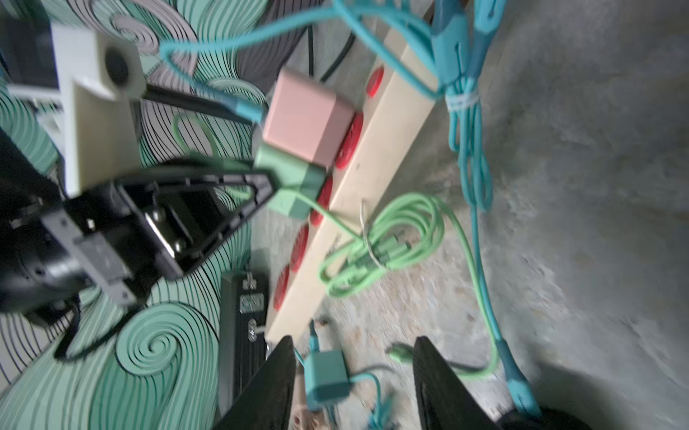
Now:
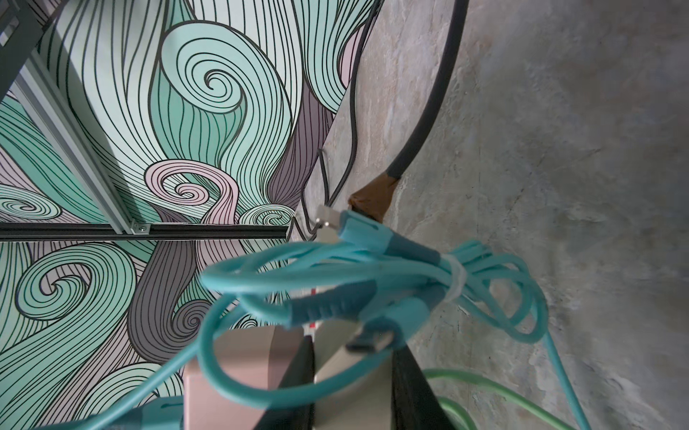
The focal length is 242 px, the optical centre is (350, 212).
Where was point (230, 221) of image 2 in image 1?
[188, 92]
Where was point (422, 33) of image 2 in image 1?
out of view
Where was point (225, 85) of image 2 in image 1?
out of view
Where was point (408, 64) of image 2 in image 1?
out of view
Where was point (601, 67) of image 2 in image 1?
out of view
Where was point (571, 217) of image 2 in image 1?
[563, 138]
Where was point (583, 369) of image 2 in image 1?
[520, 263]
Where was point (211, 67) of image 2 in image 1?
out of view
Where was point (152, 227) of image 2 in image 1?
hidden
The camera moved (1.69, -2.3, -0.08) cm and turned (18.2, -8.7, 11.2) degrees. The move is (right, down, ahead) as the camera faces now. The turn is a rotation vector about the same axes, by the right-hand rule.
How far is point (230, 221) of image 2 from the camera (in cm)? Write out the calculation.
Same point in image 1: (188, 92)
Lens distortion: small, but non-square pixels can throw off triangulation
Estimated depth ≈ 70.1 cm
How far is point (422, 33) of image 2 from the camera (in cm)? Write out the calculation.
Same point in image 1: out of view, so can't triangulate
Estimated depth ≈ 22.6 cm
